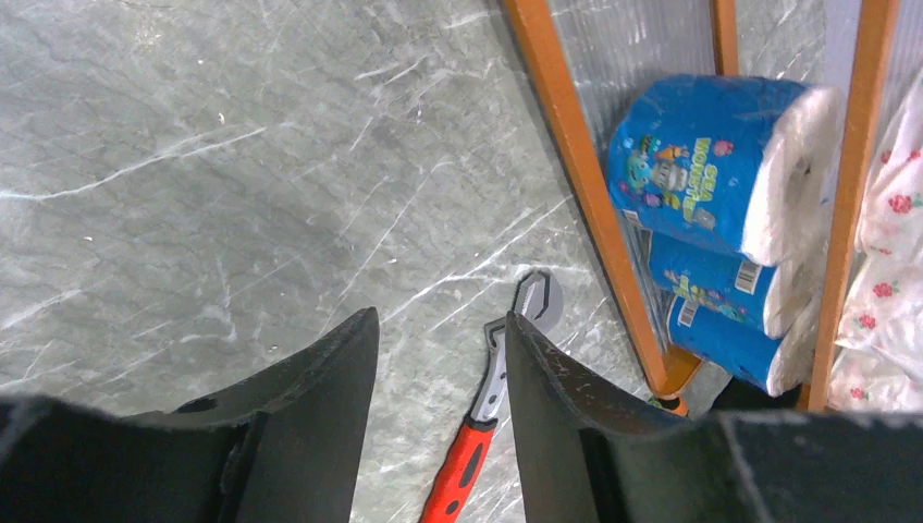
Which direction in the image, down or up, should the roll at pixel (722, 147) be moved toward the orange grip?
down

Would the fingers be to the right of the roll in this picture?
No

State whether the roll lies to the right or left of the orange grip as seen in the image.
right

